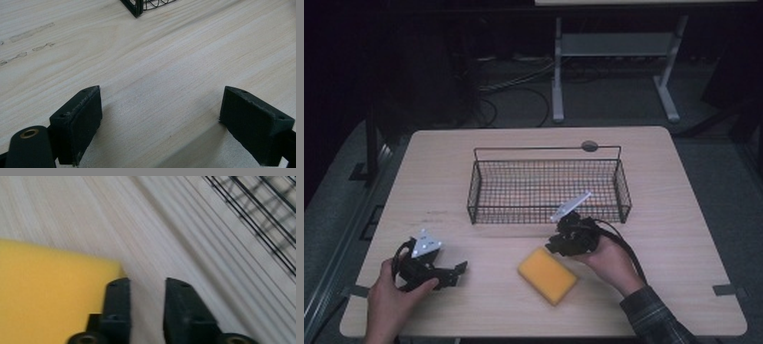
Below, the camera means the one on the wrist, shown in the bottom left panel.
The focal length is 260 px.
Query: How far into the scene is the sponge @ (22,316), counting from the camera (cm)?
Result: The sponge @ (22,316) sits 11.3 centimetres from the camera.
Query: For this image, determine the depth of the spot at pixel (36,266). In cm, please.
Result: Along the camera's viewing axis, the spot at pixel (36,266) is 12.2 centimetres out.
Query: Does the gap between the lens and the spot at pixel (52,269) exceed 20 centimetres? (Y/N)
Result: N
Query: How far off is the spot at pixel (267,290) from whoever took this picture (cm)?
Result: The spot at pixel (267,290) is at a depth of 14.2 centimetres.
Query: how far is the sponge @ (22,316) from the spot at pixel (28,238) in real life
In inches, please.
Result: The estimated distance from the sponge @ (22,316) to the spot at pixel (28,238) is 2.5 inches.
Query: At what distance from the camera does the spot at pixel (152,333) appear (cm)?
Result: The estimated depth of the spot at pixel (152,333) from the camera is 13.5 centimetres.
